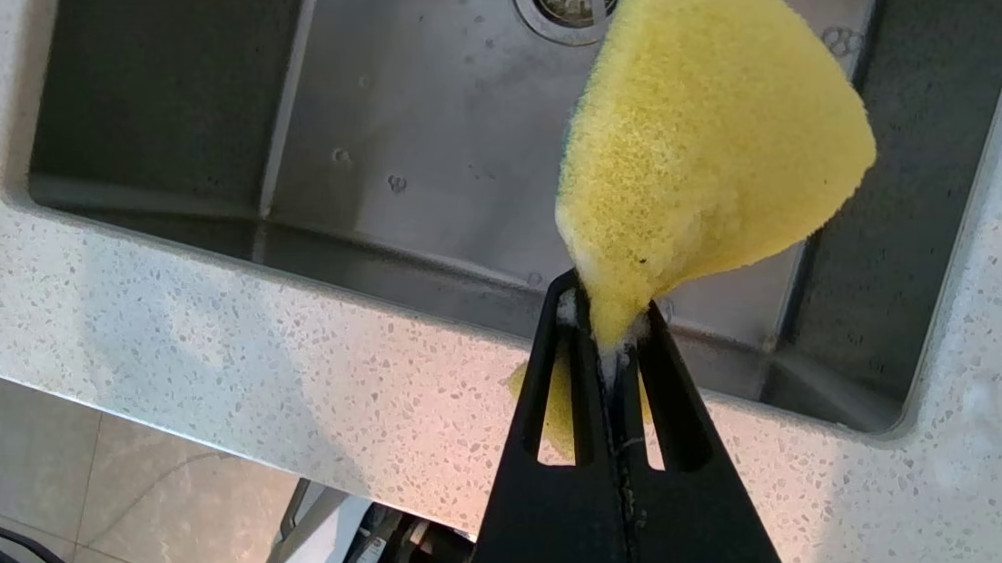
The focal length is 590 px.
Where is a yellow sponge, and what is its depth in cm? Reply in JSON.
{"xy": [719, 153], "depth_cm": 9.6}
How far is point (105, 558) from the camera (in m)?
1.392
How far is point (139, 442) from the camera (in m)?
1.379
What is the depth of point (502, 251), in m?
0.512
